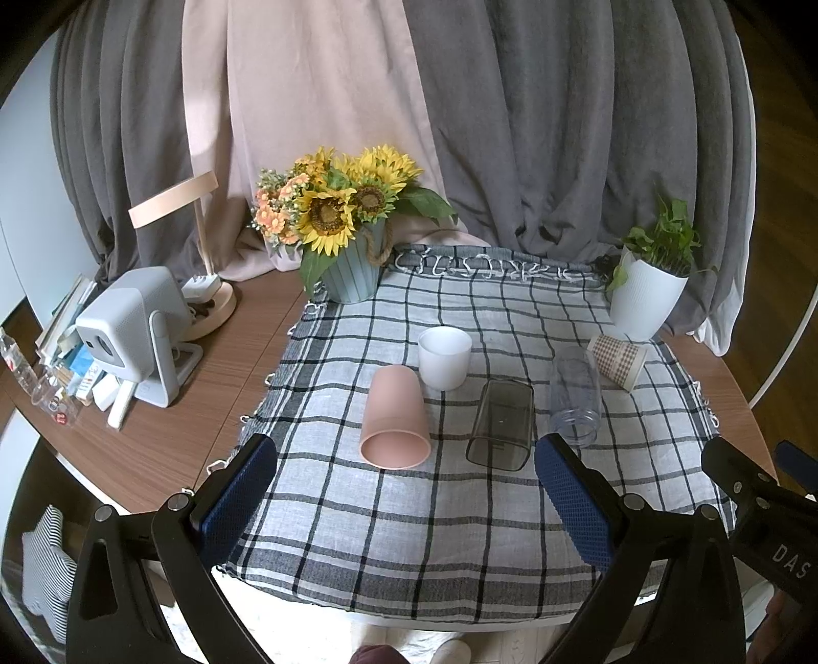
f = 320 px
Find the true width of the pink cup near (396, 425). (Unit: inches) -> 2.6 in
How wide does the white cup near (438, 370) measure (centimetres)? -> 6.3 cm
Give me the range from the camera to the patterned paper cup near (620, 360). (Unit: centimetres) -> 38.0 cm
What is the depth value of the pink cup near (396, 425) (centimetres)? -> 30.0 cm
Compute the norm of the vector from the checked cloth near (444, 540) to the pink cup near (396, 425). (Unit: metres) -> 0.131 m
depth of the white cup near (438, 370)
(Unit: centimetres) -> 38.7 cm
